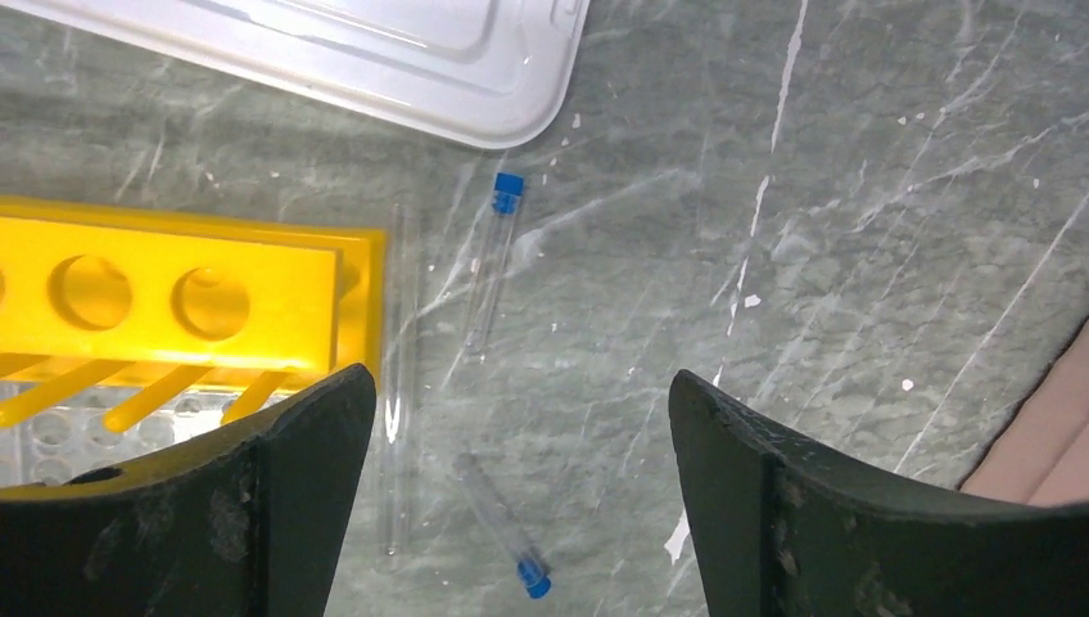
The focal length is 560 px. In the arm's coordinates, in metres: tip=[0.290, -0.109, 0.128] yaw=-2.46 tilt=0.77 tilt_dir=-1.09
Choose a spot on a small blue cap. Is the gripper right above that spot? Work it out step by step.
Small blue cap: at (509, 183)
Going straight down, the gripper lands at: (484, 314)
Offset right in the picture ≈ 0.011 m
Offset up in the picture ≈ 0.061 m
Picture right, in the arm's axes = (cos(yaw), sin(yaw)) = (cos(-2.46), sin(-2.46)) = (-0.777, -0.630)
Picture up, in the arm's axes = (-sin(yaw), cos(yaw)) = (0.630, -0.777)
Move = offset right · picture right + offset up · picture up = 0.011 · (-0.777, -0.630) + 0.061 · (0.630, -0.777) = (0.030, -0.054) m
Goal = tip + move = (0.290, -0.109) + (0.030, -0.054) = (0.320, -0.163) m
Length of the move = √(0.030² + (-0.054)²) = 0.062 m
Lined up (within 0.02 m)? 0.062 ≥ 0.02, so no
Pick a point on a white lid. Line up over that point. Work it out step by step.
White lid: at (451, 67)
Going straight down, the gripper lands at: (484, 314)
Offset right in the picture ≈ -0.015 m
Offset up in the picture ≈ 0.109 m
Picture right, in the arm's axes = (cos(yaw), sin(yaw)) = (cos(-2.46), sin(-2.46)) = (-0.777, -0.630)
Picture up, in the arm's axes = (-sin(yaw), cos(yaw)) = (0.630, -0.777)
Move = offset right · picture right + offset up · picture up = -0.015 · (-0.777, -0.630) + 0.109 · (0.630, -0.777) = (0.080, -0.075) m
Goal = tip + move = (0.290, -0.109) + (0.080, -0.075) = (0.370, -0.184) m
Length of the move = √(0.080² + (-0.075)²) = 0.110 m
Lined up to begin with (within 0.02 m)? 0.110 ≥ 0.02, so no
